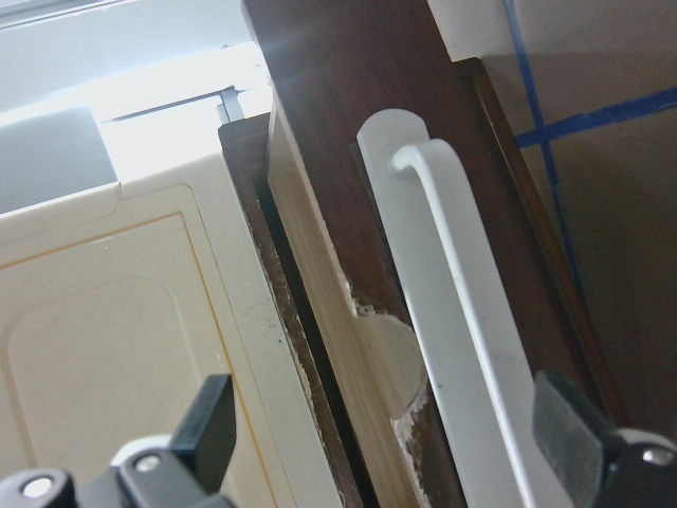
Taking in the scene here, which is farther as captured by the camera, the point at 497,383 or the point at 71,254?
the point at 71,254

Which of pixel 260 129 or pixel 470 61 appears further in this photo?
pixel 470 61

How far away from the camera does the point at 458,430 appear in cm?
18.4

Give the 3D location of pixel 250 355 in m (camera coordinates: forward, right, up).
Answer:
(0.327, -0.064, -0.068)

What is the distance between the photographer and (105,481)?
3.87 inches

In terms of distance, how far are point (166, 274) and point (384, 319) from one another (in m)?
0.188

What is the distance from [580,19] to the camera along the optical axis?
0.272m

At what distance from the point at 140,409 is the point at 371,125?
0.787 feet

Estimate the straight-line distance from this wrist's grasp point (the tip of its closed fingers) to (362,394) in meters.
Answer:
0.166

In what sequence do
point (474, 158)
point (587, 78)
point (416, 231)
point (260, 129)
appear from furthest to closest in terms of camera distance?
1. point (260, 129)
2. point (587, 78)
3. point (474, 158)
4. point (416, 231)

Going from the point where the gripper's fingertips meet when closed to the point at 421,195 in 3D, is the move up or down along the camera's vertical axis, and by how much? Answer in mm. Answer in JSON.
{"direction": "up", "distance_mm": 61}

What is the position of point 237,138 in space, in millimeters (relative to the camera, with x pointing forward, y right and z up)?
(341, -76, 79)

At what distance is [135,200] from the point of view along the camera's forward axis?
334mm

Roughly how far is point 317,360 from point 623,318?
20.2 centimetres

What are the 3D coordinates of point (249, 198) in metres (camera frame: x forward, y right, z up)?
(0.337, -0.067, 0.037)

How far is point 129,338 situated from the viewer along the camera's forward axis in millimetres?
322

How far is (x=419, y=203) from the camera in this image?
0.631 ft

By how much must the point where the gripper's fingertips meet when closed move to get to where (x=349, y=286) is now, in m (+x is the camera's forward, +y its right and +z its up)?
(0.032, -0.010, 0.025)

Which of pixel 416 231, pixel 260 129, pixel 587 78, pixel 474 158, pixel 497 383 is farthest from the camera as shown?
pixel 260 129

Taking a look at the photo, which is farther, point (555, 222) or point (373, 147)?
point (555, 222)

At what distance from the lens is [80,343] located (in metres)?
0.317

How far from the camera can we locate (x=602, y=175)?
0.298 metres

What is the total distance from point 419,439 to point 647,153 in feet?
0.639

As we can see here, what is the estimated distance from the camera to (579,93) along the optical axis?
294mm

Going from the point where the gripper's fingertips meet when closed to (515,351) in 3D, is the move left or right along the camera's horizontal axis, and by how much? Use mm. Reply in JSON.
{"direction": "right", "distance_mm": 44}

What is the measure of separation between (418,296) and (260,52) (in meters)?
0.117

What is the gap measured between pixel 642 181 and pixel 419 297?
0.167 meters
